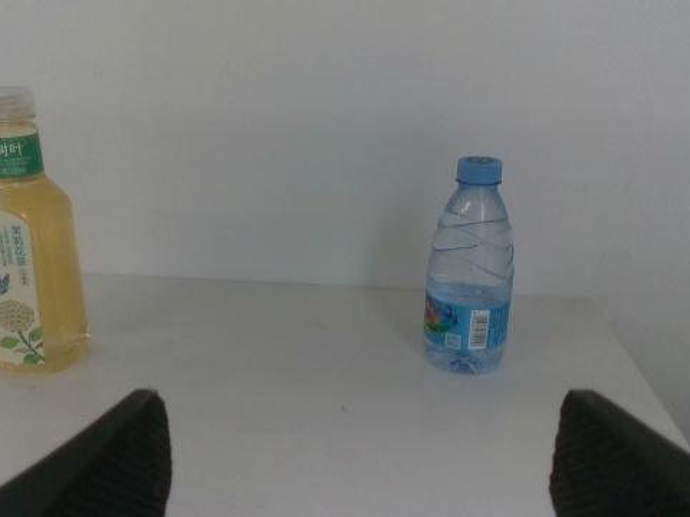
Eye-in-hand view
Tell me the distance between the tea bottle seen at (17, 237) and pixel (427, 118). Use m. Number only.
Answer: 0.357
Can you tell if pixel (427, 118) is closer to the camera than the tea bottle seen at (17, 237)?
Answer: No.
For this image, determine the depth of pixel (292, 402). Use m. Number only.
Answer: 0.465
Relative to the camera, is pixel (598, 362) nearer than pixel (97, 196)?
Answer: Yes.
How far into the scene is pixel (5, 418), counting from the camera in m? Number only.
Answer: 0.436
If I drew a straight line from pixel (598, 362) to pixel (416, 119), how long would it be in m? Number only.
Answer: 0.263
